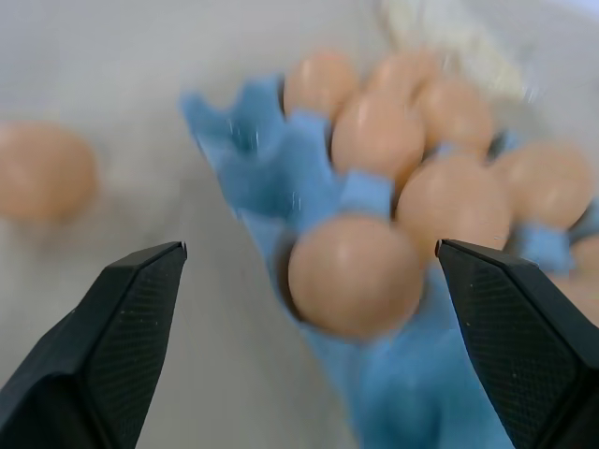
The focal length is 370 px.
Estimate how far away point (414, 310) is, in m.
0.112
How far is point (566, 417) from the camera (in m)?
0.058
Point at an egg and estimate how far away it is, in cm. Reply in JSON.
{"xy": [354, 267], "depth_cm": 10.3}
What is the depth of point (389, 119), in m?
0.153
